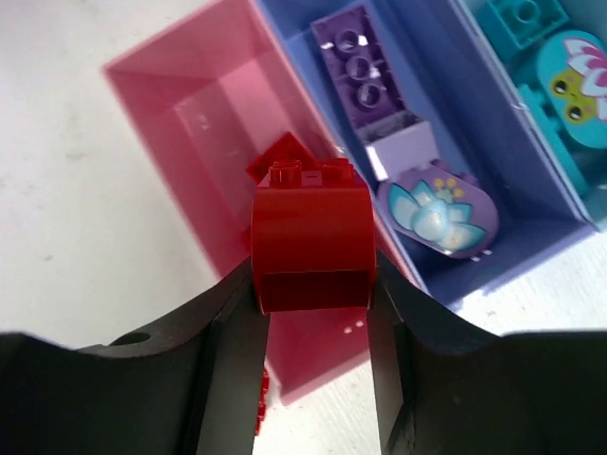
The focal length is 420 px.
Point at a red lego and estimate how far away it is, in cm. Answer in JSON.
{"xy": [314, 262], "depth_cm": 11.5}
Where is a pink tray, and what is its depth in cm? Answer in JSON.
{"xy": [210, 92], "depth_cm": 24.8}
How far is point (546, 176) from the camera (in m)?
0.181
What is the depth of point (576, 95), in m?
0.211
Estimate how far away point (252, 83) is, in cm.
24.8
